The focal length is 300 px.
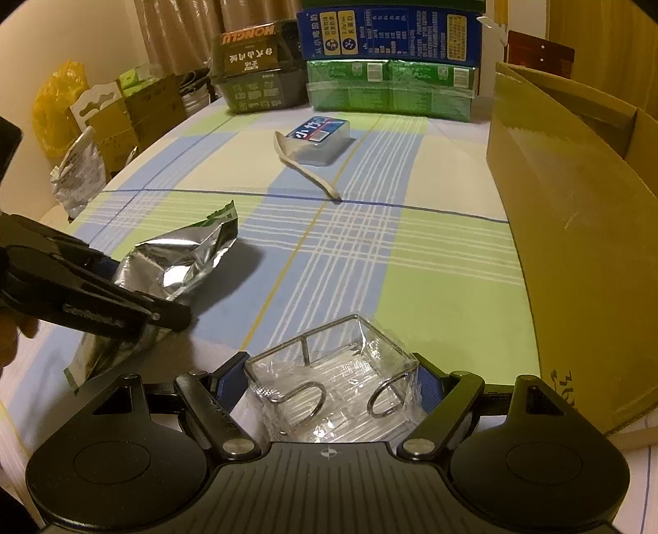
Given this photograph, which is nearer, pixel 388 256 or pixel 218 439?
pixel 218 439

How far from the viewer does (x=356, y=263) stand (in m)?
0.230

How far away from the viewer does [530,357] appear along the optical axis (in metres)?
0.159

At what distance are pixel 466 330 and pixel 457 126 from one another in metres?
0.349

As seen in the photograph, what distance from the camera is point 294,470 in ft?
0.165

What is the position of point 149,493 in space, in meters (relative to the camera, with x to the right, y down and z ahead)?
(-0.032, 0.037, 0.039)

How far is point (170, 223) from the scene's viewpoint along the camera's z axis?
30.1cm

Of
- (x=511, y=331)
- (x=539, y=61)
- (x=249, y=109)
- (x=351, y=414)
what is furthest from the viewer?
(x=249, y=109)

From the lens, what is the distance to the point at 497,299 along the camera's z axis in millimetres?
192

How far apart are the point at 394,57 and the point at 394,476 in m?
0.488

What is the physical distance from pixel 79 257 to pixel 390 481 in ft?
0.793

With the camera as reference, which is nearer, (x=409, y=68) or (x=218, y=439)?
(x=218, y=439)

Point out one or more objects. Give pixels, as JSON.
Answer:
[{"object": "clear wire-framed box", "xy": [329, 366]}]

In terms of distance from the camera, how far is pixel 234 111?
0.508 metres

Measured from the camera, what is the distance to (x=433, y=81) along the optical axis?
357 millimetres

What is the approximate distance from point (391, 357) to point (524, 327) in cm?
11.6

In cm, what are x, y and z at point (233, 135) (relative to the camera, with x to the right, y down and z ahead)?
(-15.0, -24.1, 44.0)

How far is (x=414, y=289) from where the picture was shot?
0.679 feet
